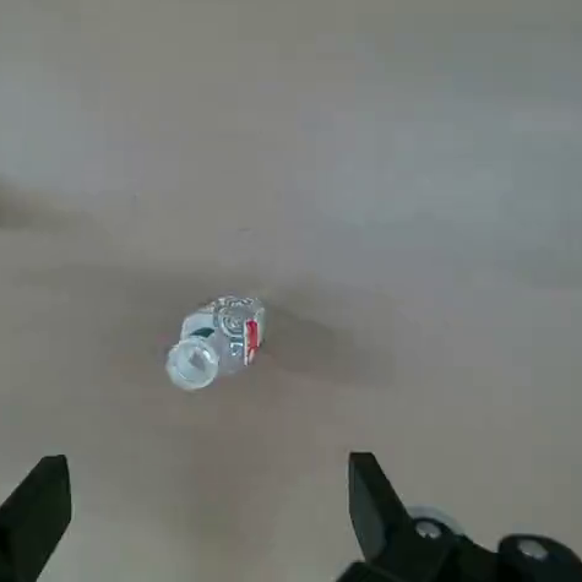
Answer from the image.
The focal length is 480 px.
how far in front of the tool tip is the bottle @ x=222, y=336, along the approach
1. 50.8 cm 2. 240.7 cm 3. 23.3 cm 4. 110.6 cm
3
